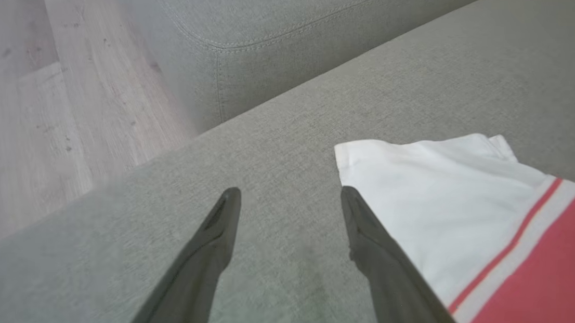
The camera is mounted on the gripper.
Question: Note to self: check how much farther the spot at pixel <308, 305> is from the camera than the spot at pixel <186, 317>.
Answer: 7.7 centimetres

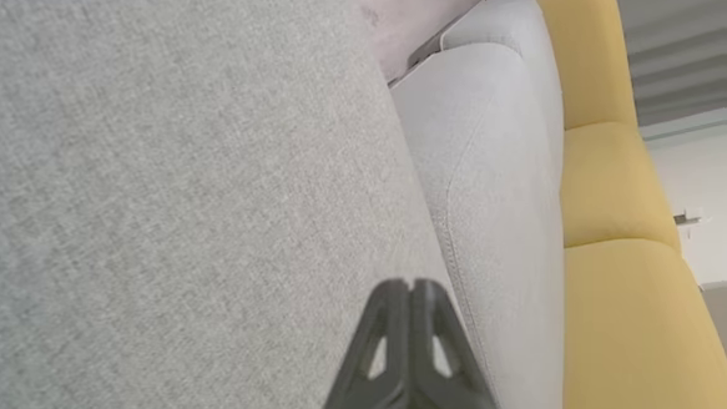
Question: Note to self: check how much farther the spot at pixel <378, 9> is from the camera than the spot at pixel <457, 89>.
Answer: 58.7 centimetres

